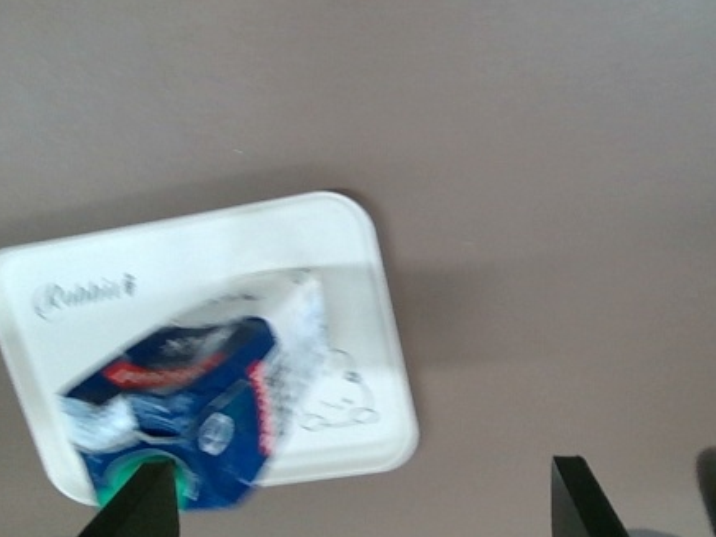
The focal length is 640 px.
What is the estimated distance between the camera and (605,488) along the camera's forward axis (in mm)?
478

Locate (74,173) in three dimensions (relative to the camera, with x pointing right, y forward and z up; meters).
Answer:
(-0.205, 0.475, 0.070)

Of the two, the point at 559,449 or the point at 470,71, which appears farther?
the point at 559,449

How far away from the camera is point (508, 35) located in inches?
15.58

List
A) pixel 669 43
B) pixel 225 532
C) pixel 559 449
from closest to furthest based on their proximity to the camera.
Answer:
pixel 669 43
pixel 559 449
pixel 225 532

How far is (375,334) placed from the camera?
1.531 feet

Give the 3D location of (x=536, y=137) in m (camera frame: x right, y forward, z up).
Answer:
(0.119, 0.411, 0.087)

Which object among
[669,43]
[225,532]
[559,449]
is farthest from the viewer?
[225,532]

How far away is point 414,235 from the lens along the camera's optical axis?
44.5 centimetres

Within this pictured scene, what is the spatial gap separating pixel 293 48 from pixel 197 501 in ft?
0.93

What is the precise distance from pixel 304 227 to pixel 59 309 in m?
0.21

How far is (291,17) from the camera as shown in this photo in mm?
416

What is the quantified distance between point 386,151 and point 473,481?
26.3 cm

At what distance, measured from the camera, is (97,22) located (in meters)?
0.44

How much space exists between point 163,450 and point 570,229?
29.0 centimetres

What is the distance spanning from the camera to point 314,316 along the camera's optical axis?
44.2 cm

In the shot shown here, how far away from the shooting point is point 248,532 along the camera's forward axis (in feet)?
1.78

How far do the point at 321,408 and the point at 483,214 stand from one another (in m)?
0.19

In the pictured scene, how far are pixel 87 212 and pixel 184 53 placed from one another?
141 mm

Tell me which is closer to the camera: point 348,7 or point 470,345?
point 348,7

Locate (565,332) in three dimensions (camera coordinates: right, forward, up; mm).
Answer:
(149, 447, -46)

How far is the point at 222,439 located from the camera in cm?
29.6

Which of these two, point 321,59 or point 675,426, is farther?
point 675,426
